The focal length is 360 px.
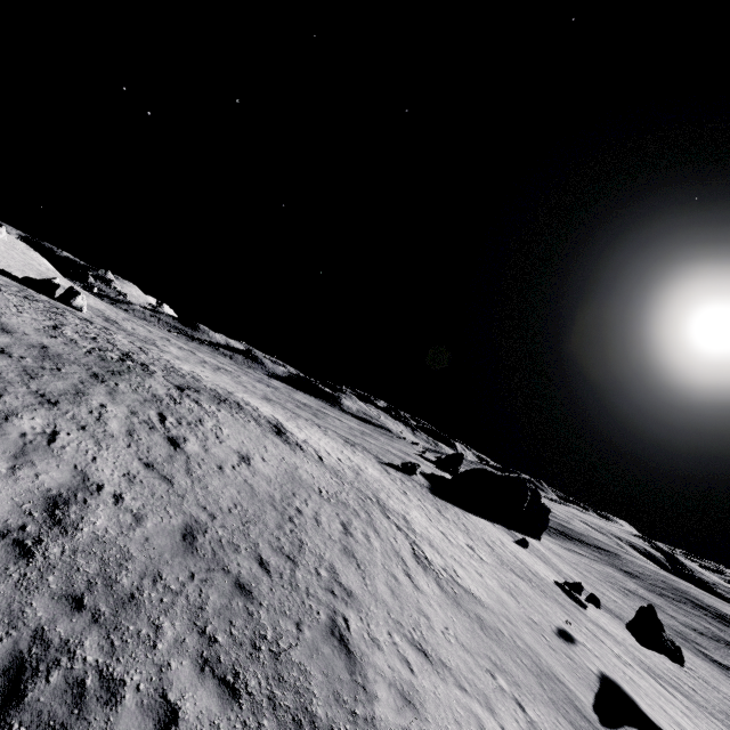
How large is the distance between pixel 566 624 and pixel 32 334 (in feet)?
107

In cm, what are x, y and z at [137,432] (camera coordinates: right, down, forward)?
(-739, 221, 1186)

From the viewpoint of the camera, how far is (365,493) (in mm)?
21219

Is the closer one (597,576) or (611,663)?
(611,663)

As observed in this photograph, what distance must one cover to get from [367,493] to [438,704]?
44.2 feet

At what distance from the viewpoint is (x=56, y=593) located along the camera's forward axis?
18.9 ft

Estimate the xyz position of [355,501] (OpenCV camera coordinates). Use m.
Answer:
(-0.48, 6.75, 18.08)

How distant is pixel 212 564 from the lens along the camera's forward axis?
816cm

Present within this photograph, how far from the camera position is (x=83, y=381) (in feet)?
44.5

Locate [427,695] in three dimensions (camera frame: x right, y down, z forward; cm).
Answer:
(140, 746, 824)

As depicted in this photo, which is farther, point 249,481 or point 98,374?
point 98,374

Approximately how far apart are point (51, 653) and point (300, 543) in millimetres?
6685

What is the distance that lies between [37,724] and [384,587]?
9.15 meters

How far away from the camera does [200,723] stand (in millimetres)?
5172

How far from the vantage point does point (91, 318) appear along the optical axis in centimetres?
3797

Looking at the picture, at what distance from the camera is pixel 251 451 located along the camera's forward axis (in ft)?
53.3

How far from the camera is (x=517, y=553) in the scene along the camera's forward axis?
35.6m

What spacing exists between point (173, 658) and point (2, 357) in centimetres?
1168

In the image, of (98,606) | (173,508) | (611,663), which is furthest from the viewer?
(611,663)

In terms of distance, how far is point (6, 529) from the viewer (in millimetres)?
6254

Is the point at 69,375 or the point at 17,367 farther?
the point at 69,375

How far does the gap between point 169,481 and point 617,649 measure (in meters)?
31.7

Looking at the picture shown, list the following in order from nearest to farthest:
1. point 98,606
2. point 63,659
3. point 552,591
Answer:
point 63,659 → point 98,606 → point 552,591
